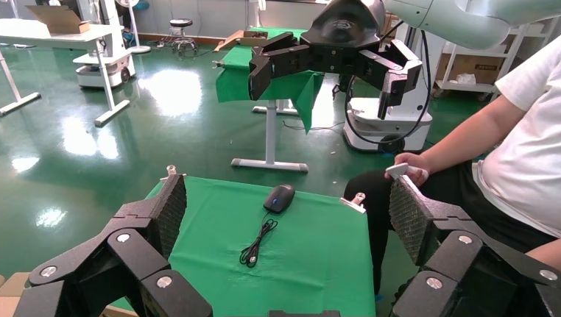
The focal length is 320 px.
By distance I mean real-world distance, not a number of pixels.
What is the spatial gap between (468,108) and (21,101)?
445.6 cm

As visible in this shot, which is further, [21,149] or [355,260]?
[21,149]

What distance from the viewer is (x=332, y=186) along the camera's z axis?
2.193 meters

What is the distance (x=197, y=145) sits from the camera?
2.566 meters

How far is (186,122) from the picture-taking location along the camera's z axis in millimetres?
2885

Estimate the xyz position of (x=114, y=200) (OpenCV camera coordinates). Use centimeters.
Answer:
(-103.8, 26.2, 195.0)

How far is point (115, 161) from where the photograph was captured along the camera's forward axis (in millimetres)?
2307

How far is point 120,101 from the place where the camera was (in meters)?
3.180

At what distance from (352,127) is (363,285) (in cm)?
181.2

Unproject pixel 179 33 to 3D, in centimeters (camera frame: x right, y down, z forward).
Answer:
(-164.0, -202.4, 516.8)

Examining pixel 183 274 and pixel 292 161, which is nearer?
pixel 183 274

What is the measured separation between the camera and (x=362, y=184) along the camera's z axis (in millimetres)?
890

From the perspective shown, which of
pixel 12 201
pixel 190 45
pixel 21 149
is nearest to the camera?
pixel 12 201

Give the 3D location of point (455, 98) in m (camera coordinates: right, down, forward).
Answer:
(1.921, -0.655, 3.600)

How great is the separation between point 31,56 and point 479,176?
530.8cm

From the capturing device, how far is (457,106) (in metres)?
3.408

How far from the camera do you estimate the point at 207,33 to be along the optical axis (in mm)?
5155

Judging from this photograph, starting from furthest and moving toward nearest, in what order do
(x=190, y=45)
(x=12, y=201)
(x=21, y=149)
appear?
(x=190, y=45)
(x=21, y=149)
(x=12, y=201)

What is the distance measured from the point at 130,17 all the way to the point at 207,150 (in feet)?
11.277

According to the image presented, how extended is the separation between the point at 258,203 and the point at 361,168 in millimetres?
1699

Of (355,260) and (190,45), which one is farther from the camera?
(190,45)

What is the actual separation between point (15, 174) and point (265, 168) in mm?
1710

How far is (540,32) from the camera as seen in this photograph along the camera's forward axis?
329.7 centimetres
